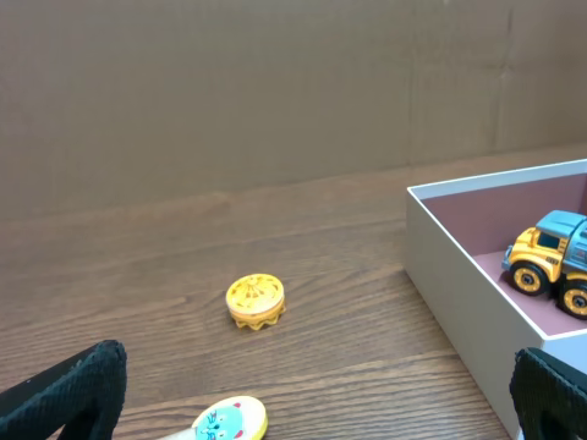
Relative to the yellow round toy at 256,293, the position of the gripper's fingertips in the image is lower.
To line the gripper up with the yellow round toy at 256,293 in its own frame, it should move 6 cm to the left and 14 cm down.
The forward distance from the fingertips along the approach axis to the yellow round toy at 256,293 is 21 cm.
